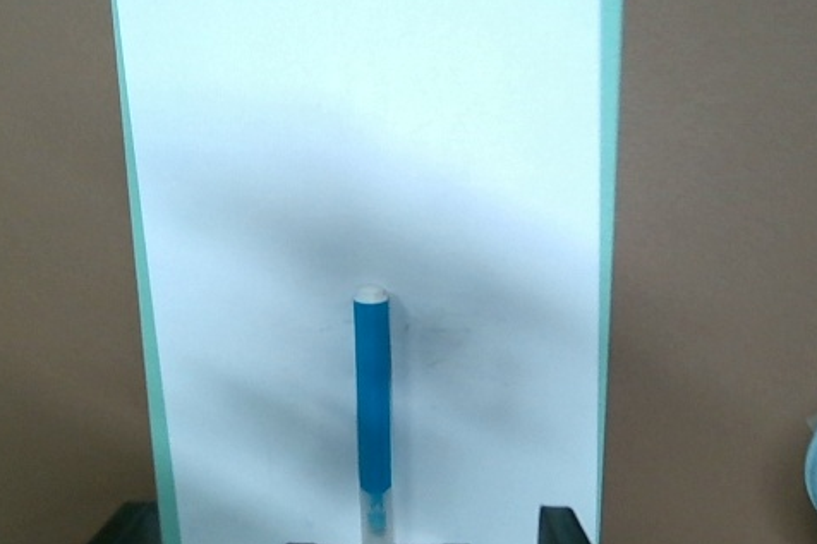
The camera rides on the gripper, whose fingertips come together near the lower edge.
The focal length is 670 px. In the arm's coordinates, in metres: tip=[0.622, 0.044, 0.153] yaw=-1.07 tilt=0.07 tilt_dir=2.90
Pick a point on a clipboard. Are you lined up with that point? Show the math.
Clipboard: pixel (359, 126)
Spot straight below the gripper: (386, 361)
Gap right in the image ≈ -0.011 m
Gap up in the image ≈ 0.106 m
Image right, in the arm's axes = (cos(yaw), sin(yaw)) = (cos(-1.07), sin(-1.07)) = (0.480, -0.877)
Image up, in the arm's axes = (-sin(yaw), cos(yaw)) = (0.877, 0.480)
Move = gap right × image right + gap up × image up = -0.011 × (0.480, -0.877) + 0.106 × (0.877, 0.480) = (0.088, 0.061) m
Goal = tip + move = (0.622, 0.044) + (0.088, 0.061) = (0.710, 0.105) m
Distance to move = √(0.088² + 0.061²) = 0.107 m
Lined up (within 0.02 m)? 0.107 ≥ 0.02, so no
